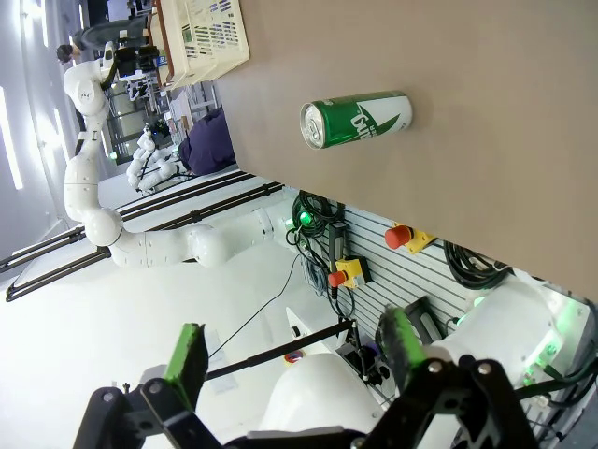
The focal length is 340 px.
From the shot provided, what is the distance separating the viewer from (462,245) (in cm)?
38.5

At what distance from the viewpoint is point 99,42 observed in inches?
87.86

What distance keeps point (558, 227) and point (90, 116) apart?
43.98 inches

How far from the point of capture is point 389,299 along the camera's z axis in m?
0.84

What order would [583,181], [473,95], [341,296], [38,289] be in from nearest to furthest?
1. [583,181]
2. [473,95]
3. [341,296]
4. [38,289]

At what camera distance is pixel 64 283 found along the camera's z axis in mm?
1475

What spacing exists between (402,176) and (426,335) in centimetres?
40.0

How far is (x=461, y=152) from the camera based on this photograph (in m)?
0.34

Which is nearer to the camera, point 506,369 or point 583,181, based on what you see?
point 583,181

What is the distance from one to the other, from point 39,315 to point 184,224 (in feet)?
3.21

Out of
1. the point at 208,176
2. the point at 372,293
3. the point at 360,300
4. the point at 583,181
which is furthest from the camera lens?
the point at 208,176

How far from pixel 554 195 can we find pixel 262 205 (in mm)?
1625

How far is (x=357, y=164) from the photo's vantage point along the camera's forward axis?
0.54m

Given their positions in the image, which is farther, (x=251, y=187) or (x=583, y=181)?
(x=251, y=187)

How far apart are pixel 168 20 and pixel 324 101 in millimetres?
574

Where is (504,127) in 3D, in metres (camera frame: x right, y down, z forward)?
(0.204, -0.102, 0.279)

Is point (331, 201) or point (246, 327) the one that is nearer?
point (331, 201)

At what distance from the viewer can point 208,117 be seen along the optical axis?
2191 millimetres

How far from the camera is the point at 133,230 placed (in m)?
1.61

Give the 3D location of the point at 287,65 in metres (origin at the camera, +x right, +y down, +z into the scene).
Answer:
(-0.021, -0.333, 0.620)

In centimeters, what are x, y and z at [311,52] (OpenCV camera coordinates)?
(2.4, -31.1, 53.2)

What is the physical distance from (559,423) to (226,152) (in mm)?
2234

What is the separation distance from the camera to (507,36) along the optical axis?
232 mm
